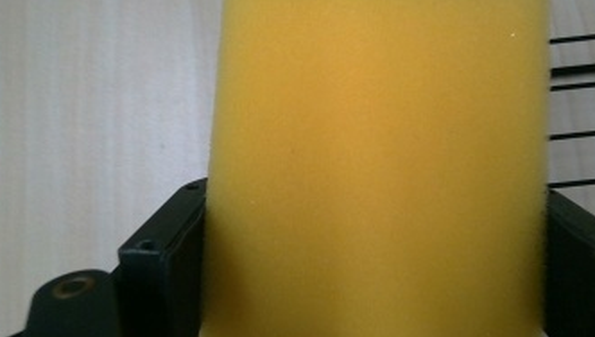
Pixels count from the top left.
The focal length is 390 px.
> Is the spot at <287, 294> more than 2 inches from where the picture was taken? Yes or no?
yes
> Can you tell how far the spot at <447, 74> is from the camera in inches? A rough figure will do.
about 3 inches
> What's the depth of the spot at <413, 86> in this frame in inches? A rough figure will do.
about 3 inches
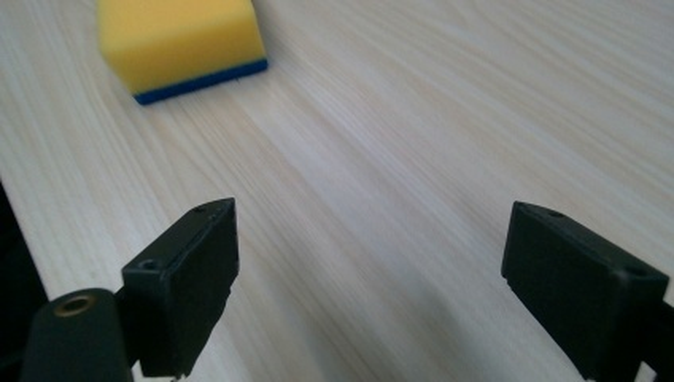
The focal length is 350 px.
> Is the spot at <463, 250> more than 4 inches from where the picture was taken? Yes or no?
yes
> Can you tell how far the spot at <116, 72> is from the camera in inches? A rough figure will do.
about 6 inches
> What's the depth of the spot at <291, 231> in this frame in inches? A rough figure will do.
about 6 inches
